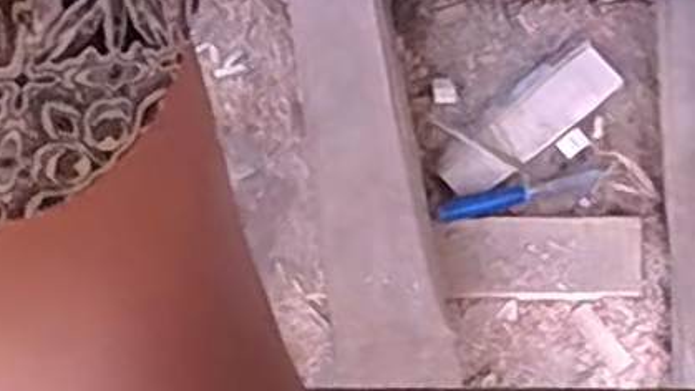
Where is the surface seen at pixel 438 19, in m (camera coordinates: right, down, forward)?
(0.119, -0.229, 1.419)

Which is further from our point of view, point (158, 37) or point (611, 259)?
point (611, 259)

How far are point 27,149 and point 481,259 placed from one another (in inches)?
42.55

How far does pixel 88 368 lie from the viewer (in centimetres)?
29.0

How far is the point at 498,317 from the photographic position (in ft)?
4.057

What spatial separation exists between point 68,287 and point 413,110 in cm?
108.9

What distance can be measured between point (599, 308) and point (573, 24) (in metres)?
0.397

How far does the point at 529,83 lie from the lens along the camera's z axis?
136.0 centimetres

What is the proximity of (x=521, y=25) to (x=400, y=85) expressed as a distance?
0.678ft

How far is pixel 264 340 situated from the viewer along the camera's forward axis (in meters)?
0.333

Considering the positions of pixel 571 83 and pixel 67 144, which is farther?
pixel 571 83

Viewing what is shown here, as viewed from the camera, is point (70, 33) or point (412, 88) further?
point (412, 88)

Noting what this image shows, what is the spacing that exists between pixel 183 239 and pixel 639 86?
1.203m

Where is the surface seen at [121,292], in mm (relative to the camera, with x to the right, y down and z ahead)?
(-55, 24, 273)

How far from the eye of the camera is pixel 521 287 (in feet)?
4.060

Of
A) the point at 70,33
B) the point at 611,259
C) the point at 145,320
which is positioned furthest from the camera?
the point at 611,259

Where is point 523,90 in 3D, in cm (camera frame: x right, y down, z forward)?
(21.9, -13.1, 135.2)

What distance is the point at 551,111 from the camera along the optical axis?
135.3 centimetres

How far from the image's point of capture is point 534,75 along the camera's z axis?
4.501 ft

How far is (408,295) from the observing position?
3.787 feet

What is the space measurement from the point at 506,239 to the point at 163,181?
103.3 cm

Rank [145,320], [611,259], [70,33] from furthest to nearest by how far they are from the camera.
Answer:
[611,259] > [145,320] > [70,33]

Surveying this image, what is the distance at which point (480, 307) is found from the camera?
123.6 cm
